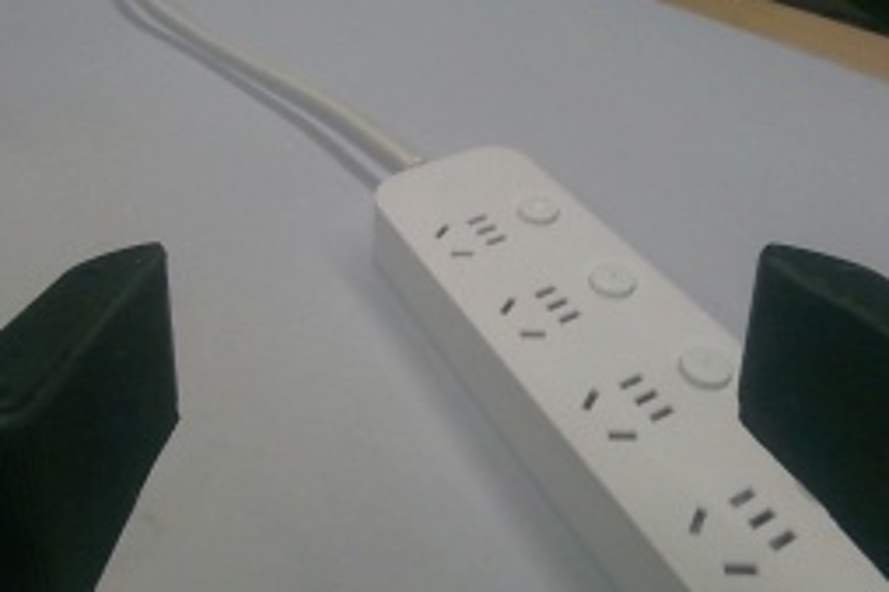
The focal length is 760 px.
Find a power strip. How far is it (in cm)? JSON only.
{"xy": [596, 359], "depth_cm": 22.5}
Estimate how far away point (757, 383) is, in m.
0.095
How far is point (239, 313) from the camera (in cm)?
28.6
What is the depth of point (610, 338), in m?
0.231
